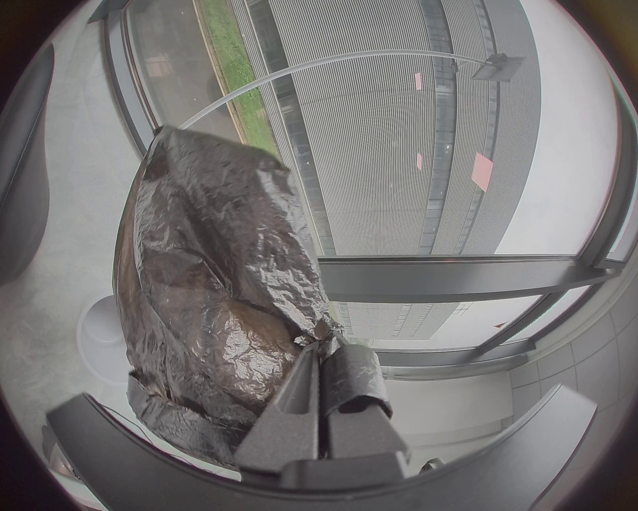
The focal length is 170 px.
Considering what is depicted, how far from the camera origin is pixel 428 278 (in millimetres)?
569

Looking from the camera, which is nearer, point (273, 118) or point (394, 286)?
point (273, 118)

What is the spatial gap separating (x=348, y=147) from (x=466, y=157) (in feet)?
1.100

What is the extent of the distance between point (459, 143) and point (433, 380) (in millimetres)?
2472

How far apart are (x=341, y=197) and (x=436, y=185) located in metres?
0.291

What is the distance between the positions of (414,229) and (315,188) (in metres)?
0.363

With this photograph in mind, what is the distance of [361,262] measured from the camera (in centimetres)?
68.9

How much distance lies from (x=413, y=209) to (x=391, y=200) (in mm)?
80

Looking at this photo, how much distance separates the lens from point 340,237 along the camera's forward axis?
0.647 meters

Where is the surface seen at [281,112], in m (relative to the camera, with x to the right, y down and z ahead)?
(-0.097, -0.374, 0.365)

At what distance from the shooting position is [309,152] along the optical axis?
0.436 m

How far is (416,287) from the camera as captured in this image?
560mm

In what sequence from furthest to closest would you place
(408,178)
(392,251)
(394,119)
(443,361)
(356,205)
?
(443,361)
(392,251)
(356,205)
(408,178)
(394,119)

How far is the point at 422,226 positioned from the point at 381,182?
0.217m

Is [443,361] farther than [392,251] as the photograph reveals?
Yes

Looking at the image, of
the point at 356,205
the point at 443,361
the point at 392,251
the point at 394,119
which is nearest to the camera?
the point at 394,119

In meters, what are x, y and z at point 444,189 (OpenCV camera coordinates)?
(0.371, -0.199, 0.420)

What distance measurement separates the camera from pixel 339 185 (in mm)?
496

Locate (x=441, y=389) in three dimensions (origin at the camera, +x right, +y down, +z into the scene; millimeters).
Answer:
(1498, 1622, 1507)

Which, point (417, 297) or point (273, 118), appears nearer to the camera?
point (273, 118)

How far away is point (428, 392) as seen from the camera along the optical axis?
4.996ft

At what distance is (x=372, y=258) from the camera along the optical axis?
68.1cm

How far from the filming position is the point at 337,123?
0.366 m
